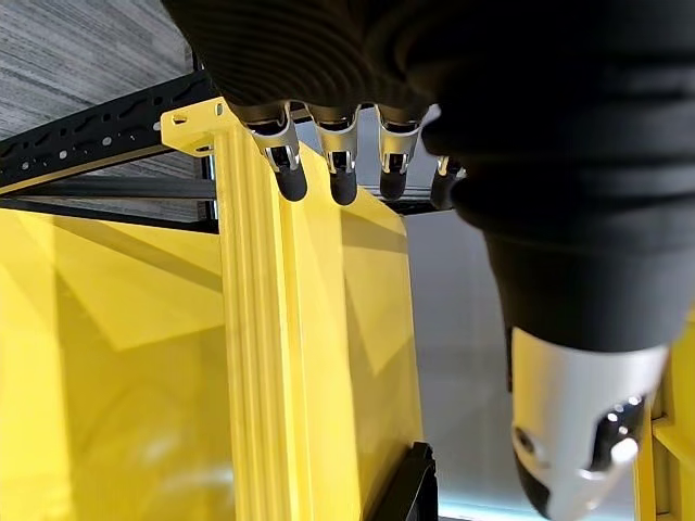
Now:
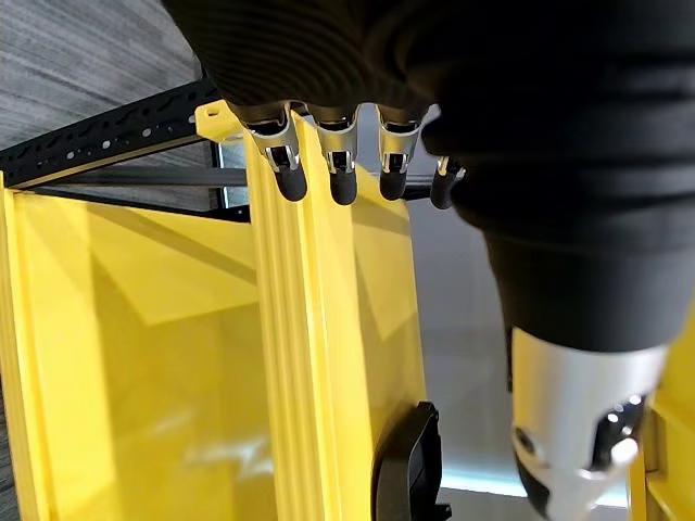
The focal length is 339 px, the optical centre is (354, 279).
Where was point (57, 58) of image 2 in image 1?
[35, 59]
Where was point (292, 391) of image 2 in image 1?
[261, 455]
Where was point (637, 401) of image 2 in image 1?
on the gripper
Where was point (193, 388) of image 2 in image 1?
[168, 417]
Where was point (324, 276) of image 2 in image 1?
[304, 314]
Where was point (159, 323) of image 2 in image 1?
[131, 347]
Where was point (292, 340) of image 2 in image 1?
[263, 393]
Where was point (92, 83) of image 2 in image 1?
[74, 86]
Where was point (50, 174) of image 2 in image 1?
[6, 186]
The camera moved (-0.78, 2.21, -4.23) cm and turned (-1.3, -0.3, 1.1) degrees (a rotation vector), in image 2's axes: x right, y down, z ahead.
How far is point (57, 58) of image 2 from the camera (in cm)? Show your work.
In image 1: (35, 59)
Lens distortion: small
With the camera's turn undone = (35, 59) rotated by (1.3, 0.3, -1.1) degrees = (29, 55)
Shift in x = 29 - 57 = -28 px
Pixels from centre = 29 - 354 = -325 px
Depth = (focal length · move right - pixels from centre · move ahead) / shift = (339 · (-0.78) - (-325) · (-4.23)) / (-28) = (-264.42 - 1374.75) / (-28) = -1639.17 / (-28) = 58.5 cm
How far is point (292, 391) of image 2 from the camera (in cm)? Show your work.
In image 1: (261, 455)
Lens distortion: small
With the camera's turn undone = (261, 455) rotated by (1.3, 0.3, -1.1) degrees = (267, 447)
Shift in y = 447 - 391 = 56 px
Pixels from centre = 447 - 279 = 168 px
Depth = (focal length · move down - pixels from centre · move ahead) / shift = (339 · 2.21 - 168 · (-4.23)) / 56 = (749.19 - (-710.64)) / 56 = 1459.83 / 56 = 26.1 cm
